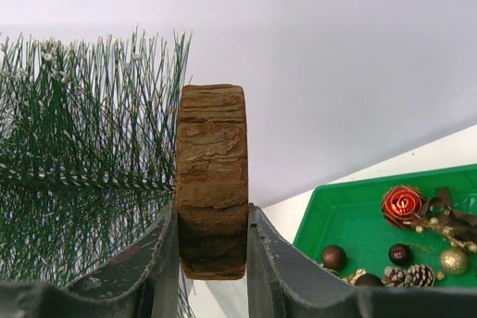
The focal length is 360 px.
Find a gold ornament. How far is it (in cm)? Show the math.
Location: (453, 258)
Endpoints: (454, 248), (454, 274)
Size in the image = 274 - 248 = 26 px
Actual size ≈ 3.8 cm
Depth = focal length × actual size / size in the image = 360 × 3.8 / 26 = 52.6 cm
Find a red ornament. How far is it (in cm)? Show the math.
Location: (404, 200)
Endpoints: (389, 221), (413, 187)
Size in the image = √((413 - 389)² + (221 - 187)²) = 42 px
Actual size ≈ 7.0 cm
Depth = focal length × actual size / size in the image = 360 × 7.0 / 42 = 60.0 cm
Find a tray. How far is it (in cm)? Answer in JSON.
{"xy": [342, 216], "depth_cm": 78.1}
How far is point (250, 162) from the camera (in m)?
0.93
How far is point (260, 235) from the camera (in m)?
0.11
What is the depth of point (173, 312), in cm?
9.6
